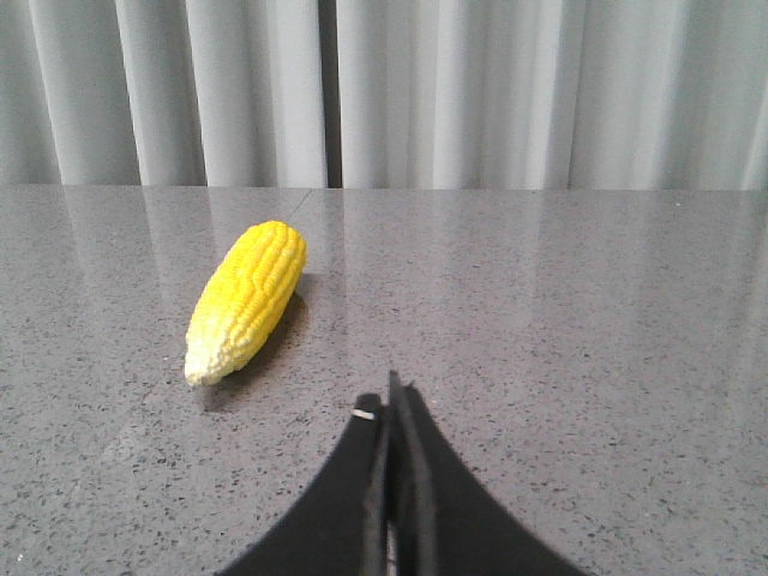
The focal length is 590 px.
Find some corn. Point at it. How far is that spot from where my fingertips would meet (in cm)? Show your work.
Where the fingertips would meet: pixel (395, 436), depth: about 11.7 cm
Corn: pixel (246, 294), depth: about 33.1 cm
Ahead = object depth - fingertip depth = 33.1 - 11.7 = 21.4 cm
Right of the fingertips: about -7.8 cm
Down from the fingertips: about -2.0 cm
Total distance = sqrt(ahead^2 + right^2 + down^2) = sqrt(21.4^2 + (-7.8)^2 + (-2.0)^2) = 22.9 cm
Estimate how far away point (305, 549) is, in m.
0.066
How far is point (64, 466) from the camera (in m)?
0.257
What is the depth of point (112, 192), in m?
0.735
